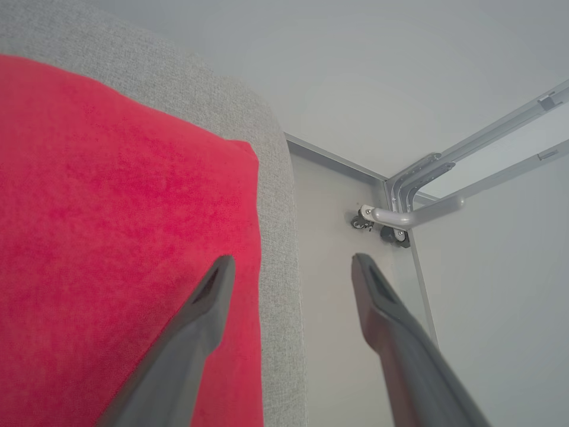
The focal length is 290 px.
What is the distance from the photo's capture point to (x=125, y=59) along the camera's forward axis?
0.240m

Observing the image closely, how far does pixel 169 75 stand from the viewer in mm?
260

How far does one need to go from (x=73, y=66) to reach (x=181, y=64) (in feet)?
0.310

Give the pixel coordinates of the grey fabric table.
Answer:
[277, 196]

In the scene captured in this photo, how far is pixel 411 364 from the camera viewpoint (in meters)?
0.063

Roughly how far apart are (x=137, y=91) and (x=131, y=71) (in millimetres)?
22

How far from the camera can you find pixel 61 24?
219 millimetres

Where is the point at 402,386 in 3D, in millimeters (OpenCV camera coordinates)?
(27, 39, 62)

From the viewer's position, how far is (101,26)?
244 millimetres

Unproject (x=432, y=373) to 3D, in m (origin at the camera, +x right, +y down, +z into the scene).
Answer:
(0.032, 0.034, 0.059)

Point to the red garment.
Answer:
(57, 236)

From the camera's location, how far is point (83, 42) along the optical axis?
0.733 feet

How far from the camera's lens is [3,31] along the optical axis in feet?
0.616

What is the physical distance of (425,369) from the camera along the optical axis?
0.061 meters

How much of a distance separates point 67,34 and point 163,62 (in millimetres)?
71
